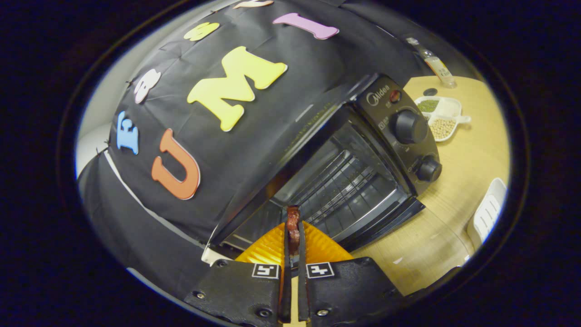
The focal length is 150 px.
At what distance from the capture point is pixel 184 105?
43.1cm

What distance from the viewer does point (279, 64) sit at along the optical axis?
41.4cm

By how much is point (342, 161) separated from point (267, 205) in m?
0.22

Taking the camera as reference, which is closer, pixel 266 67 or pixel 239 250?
pixel 239 250

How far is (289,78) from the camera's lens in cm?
43.6

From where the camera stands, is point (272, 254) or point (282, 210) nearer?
point (272, 254)

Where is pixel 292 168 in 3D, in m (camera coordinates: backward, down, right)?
(-0.124, 0.002, -0.002)

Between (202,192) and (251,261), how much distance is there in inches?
23.83

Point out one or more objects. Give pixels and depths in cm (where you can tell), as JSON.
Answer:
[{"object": "wire rack", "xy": [340, 186]}, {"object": "light wooden table", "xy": [463, 181]}, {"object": "orange ribbed plate", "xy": [317, 247], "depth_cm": 8.9}, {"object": "white slotted rack", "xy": [488, 211]}, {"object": "black toaster oven", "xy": [386, 136], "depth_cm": 11.0}, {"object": "clear bottle", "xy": [435, 63]}]

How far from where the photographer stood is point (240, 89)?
0.44m

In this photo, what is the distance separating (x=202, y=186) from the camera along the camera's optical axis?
1.743ft

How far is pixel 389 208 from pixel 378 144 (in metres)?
0.12

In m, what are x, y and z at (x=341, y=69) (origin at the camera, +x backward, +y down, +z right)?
(-0.423, -0.430, 0.182)

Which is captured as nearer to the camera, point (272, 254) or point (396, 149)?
point (272, 254)

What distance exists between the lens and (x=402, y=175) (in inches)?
5.24

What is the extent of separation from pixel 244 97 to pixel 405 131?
0.51m

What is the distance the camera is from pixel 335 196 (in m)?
0.28

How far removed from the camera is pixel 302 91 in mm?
453
